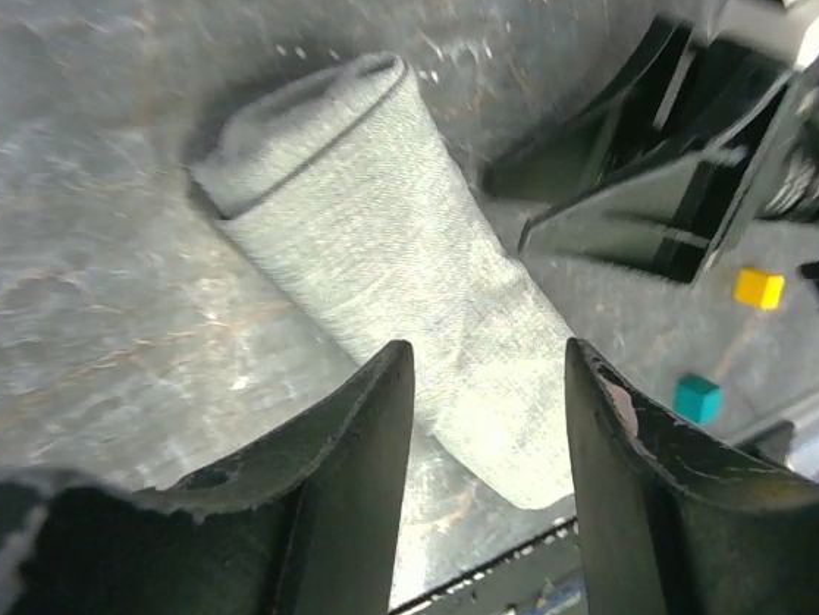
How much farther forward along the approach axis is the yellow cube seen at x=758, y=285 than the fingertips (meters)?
roughly 0.222 m
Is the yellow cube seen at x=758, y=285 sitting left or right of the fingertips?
right
